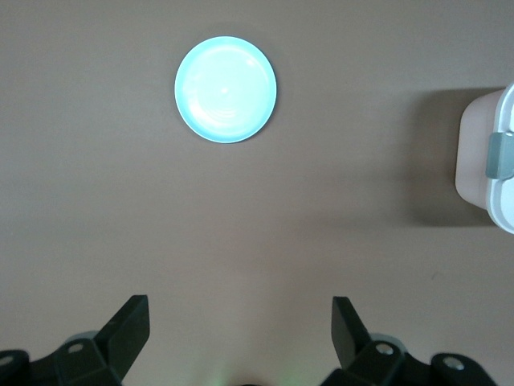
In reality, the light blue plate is 18.7 cm wide.
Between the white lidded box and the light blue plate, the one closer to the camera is the white lidded box.
